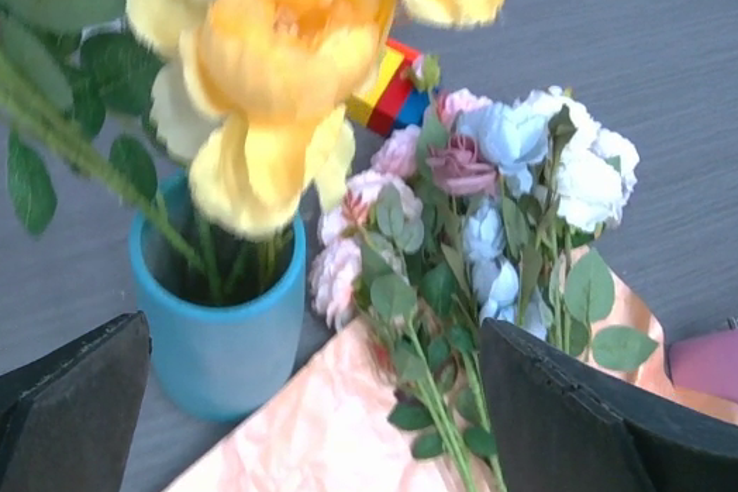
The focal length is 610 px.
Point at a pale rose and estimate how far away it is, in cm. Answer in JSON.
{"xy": [337, 264], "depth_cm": 42.9}
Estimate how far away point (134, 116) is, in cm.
22.4
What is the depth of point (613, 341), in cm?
42.0
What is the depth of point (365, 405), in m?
0.44
